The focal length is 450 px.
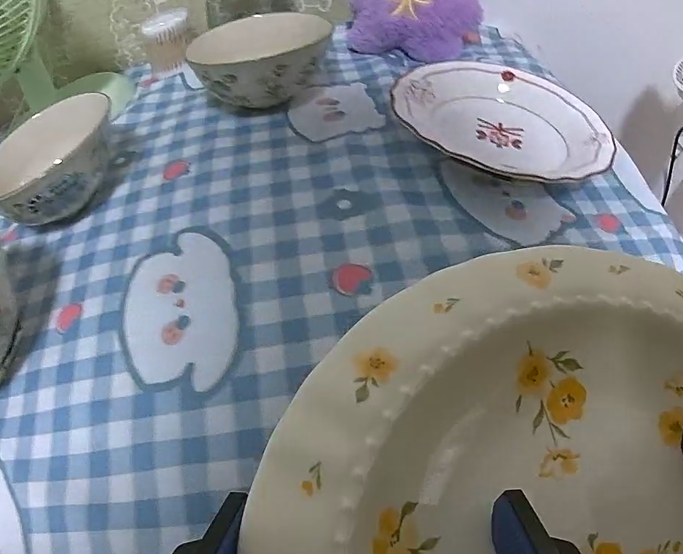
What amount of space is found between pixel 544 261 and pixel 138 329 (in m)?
0.218

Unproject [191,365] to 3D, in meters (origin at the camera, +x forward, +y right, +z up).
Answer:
(0.229, -0.081, -0.045)

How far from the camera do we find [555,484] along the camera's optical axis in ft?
0.370

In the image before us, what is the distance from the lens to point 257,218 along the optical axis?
294 mm

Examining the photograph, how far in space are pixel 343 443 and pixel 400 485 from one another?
20mm

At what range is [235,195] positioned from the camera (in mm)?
311

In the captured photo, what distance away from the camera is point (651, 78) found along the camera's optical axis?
565 millimetres

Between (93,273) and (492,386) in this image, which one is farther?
(93,273)

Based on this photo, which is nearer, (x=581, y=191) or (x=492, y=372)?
(x=492, y=372)

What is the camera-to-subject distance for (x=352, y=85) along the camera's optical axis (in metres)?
0.401

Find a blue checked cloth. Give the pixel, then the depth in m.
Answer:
(240,215), 0.297 m

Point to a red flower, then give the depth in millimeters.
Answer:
[499, 134], 339 millimeters

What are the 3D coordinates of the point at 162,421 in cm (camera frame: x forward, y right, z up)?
(21.0, -9.4, -7.0)

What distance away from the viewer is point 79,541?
0.559ft

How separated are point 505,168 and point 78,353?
28.7cm

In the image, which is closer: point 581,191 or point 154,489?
point 154,489

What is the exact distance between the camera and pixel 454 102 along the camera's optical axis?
1.199 feet

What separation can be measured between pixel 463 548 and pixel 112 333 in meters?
0.228

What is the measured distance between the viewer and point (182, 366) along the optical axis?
229mm
